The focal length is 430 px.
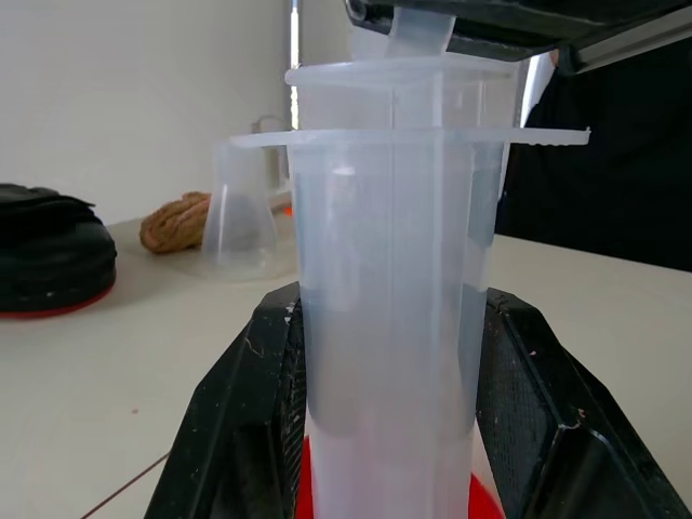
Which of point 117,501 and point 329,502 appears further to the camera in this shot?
point 117,501

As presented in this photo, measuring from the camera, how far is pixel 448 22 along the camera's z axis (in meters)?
0.066

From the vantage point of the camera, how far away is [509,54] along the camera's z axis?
3.10 inches

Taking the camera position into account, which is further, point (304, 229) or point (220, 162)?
point (220, 162)

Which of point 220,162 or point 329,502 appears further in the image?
point 220,162

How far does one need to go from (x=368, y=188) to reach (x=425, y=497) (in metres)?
0.066

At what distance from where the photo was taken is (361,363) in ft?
0.260

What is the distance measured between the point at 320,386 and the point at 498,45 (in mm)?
73

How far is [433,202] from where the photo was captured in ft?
0.233

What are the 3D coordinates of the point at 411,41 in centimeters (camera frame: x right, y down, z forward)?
(1.1, -3.7, 6.9)

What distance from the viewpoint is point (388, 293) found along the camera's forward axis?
0.075m

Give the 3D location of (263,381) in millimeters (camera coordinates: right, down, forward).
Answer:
(-12, 18, 63)

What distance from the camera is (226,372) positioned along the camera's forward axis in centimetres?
6.6

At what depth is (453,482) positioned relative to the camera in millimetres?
90

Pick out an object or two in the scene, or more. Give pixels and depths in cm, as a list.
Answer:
- syringe [388, 270]: 7.4 cm
- white plunger [416, 30]: 6.8 cm

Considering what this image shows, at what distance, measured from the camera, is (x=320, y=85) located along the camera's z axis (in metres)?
0.074

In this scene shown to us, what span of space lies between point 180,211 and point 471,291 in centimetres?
45.5
